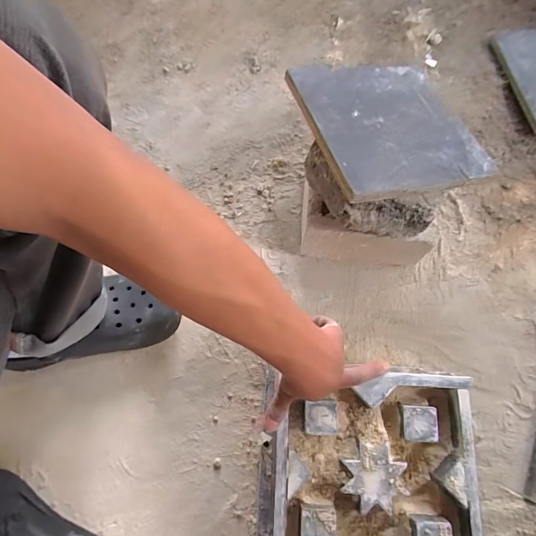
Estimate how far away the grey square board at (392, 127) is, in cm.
51.3
